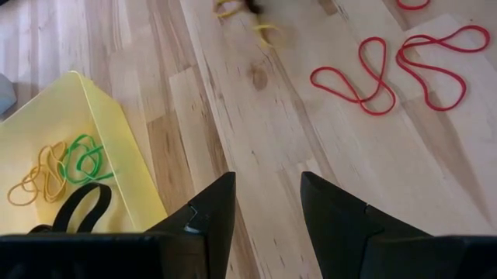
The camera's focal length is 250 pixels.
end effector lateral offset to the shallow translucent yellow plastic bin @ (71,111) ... Left by 9.6 in
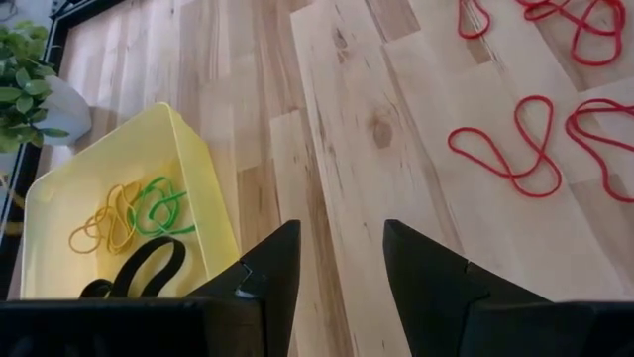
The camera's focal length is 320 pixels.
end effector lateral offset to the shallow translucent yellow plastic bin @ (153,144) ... Left by 7.5 in
